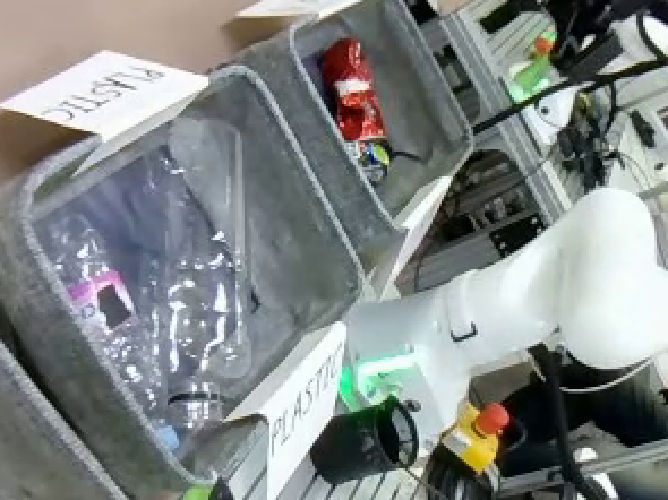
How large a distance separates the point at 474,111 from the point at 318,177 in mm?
1380

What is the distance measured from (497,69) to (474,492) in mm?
1146

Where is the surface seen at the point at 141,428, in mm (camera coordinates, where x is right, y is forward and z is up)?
(-114, 466, -103)

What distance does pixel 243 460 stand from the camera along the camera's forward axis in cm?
53.7

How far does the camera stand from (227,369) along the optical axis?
2.115 feet

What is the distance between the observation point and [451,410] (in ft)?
3.379

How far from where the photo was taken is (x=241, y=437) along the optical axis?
53.6 centimetres

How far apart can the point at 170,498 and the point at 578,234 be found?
558 mm

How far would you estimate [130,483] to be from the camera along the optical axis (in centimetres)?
48.6

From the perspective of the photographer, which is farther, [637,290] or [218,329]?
[637,290]

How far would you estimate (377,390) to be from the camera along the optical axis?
1014 mm

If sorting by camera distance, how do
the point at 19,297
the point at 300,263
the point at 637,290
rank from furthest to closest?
the point at 637,290 → the point at 300,263 → the point at 19,297

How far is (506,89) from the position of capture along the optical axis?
1943 mm

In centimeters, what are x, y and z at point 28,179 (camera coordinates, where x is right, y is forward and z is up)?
(-17.5, 44.8, 4.2)

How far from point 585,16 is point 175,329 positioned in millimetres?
454

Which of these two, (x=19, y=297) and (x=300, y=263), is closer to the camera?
(x=19, y=297)

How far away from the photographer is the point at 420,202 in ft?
2.723

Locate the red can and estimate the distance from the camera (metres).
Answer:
(347, 78), 0.915 metres
